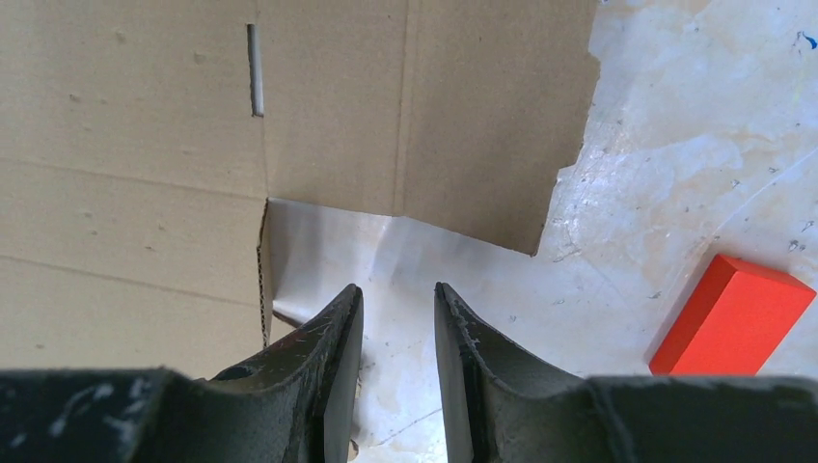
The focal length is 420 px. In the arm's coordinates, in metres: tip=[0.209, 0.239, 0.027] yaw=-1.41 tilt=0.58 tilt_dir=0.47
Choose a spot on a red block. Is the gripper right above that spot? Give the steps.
Red block: pixel (732, 313)
Spot straight below the gripper: (406, 274)
Offset right in the picture ≈ 0.109 m
Offset up in the picture ≈ 0.002 m
Picture right, in the arm's axes = (cos(yaw), sin(yaw)) = (cos(-1.41), sin(-1.41)) = (0.160, -0.987)
Picture up, in the arm's axes = (-sin(yaw), cos(yaw)) = (0.987, 0.160)
Move = offset right · picture right + offset up · picture up = 0.109 · (0.160, -0.987) + 0.002 · (0.987, 0.160) = (0.019, -0.107) m
Goal = tip + move = (0.209, 0.239) + (0.019, -0.107) = (0.228, 0.132) m
Length of the move = √(0.019² + (-0.107)²) = 0.109 m
Lined up (within 0.02 m)? 0.109 ≥ 0.02, so no
